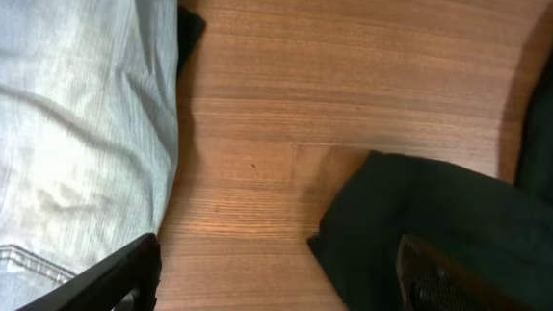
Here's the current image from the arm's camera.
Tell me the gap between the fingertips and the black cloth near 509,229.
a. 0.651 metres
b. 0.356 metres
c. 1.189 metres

b

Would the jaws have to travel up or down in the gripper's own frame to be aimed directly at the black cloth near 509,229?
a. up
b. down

b

